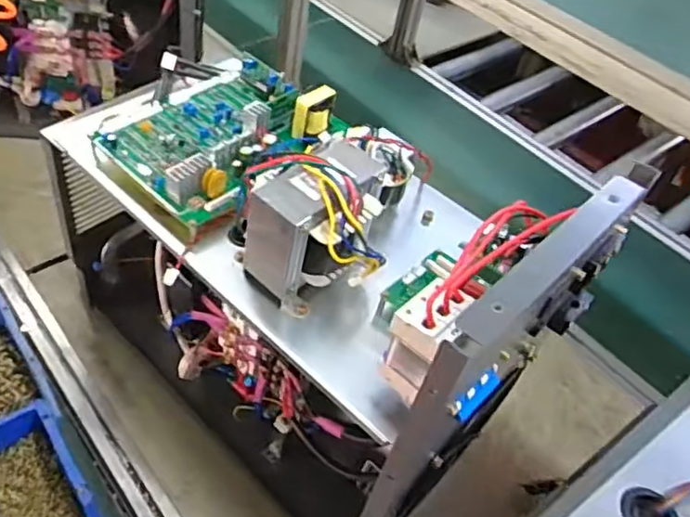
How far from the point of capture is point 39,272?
2.929ft

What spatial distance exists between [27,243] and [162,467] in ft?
1.665

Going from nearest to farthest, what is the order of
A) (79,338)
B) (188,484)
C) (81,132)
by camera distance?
1. (81,132)
2. (188,484)
3. (79,338)

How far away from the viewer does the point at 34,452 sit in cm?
67.2

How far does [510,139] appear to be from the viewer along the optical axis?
1.269m

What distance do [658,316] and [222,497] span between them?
1.258m

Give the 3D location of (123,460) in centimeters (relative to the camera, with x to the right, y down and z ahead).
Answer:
(-27.0, 24.5, 73.5)

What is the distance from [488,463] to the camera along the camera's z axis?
31.59 inches

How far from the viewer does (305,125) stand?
2.213 ft

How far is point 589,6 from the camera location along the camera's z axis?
1134mm

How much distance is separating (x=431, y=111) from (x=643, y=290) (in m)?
0.706

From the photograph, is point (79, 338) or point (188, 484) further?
point (79, 338)

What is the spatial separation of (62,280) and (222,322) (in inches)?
14.51

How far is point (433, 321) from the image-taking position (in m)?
0.445

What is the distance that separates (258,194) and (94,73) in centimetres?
73.7

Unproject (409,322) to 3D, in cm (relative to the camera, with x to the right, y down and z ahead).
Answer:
(4.2, 4.5, 44.5)

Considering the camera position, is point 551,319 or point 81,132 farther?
point 81,132

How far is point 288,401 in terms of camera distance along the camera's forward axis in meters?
0.647

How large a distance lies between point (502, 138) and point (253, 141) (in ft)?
2.526

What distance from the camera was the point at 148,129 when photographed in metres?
0.658

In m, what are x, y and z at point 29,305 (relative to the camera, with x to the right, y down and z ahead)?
(-0.453, 0.067, 0.851)

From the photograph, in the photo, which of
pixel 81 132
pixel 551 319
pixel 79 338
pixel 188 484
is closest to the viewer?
pixel 551 319
